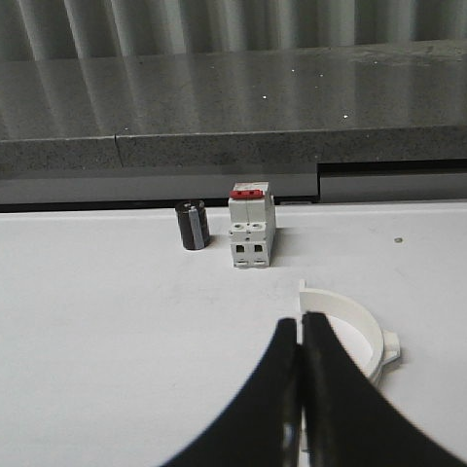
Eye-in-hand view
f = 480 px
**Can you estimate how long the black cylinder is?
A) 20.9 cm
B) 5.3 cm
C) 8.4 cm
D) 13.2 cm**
B

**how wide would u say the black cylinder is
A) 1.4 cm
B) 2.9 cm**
B

